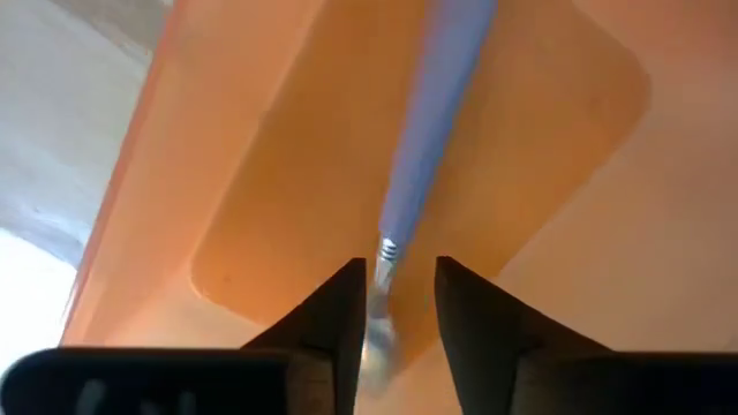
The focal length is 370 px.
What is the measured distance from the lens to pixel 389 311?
0.159m

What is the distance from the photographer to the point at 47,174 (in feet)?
0.451

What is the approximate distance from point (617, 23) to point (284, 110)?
0.106m

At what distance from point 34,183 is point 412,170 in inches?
5.58

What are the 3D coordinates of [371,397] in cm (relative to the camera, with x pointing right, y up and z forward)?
(0.0, -9.1, 18.1)

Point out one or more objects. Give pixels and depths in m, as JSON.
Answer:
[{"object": "flat orange tray", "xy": [554, 161], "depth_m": 0.130}, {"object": "lavender-handled silver spoon", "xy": [429, 138], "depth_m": 0.127}]

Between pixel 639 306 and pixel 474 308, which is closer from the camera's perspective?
pixel 474 308

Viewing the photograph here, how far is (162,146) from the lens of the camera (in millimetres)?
132

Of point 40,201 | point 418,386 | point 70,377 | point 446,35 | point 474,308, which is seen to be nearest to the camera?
point 70,377

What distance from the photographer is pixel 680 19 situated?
11.0 cm

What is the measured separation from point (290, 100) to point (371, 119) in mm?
28

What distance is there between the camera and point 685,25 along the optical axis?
4.36 inches

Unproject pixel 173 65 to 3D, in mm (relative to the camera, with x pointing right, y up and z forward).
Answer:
(-64, 47, 120)

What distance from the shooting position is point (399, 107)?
123mm

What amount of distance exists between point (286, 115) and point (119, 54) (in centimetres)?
5.6

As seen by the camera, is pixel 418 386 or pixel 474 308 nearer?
pixel 474 308

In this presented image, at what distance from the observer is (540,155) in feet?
0.422

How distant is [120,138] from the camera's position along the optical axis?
0.131m
